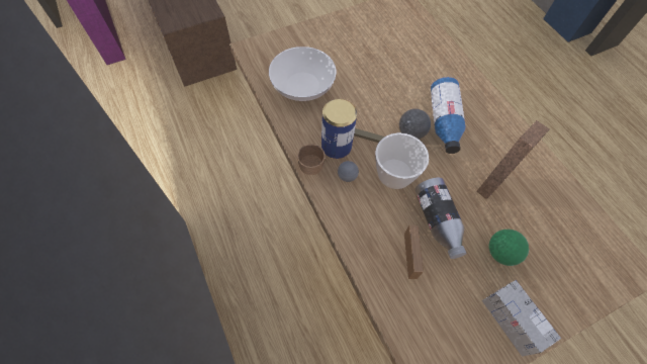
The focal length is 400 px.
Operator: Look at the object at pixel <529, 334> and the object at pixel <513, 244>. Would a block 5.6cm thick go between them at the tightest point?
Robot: no
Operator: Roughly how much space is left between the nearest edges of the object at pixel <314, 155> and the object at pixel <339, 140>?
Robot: approximately 1.0cm
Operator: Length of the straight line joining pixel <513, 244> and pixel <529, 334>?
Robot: approximately 14.8cm
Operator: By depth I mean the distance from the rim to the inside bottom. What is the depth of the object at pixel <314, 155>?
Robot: approximately 3.3cm
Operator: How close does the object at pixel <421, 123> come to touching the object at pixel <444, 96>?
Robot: approximately 1.2cm
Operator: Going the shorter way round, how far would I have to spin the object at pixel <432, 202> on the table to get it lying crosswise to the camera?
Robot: approximately 76 deg
